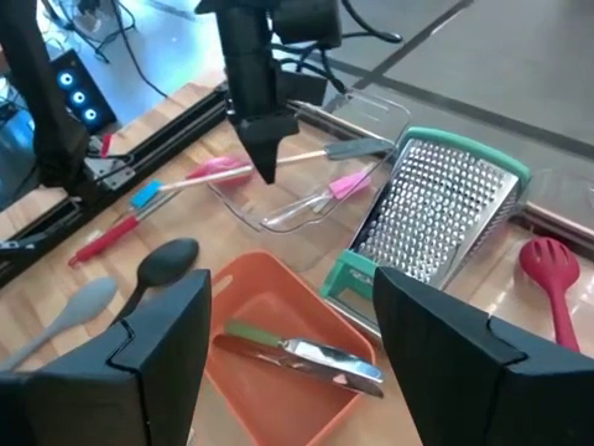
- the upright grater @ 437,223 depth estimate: 17.3 inches
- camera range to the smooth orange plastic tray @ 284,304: 19.8 inches
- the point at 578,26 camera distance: 83.8 inches
